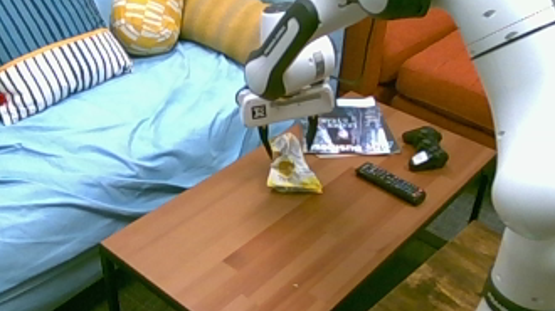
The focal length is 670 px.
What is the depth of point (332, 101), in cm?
139.2
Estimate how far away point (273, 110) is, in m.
1.38
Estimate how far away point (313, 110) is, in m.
1.40
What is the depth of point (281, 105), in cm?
137.7
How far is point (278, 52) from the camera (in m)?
1.13
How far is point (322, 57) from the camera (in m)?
1.21
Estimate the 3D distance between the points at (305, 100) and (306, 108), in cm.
2.1
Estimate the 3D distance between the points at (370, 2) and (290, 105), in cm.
40.5
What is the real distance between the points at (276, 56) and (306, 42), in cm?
7.6
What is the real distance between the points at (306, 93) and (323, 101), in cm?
4.3
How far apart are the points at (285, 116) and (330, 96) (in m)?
0.10
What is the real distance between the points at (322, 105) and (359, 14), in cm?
38.1
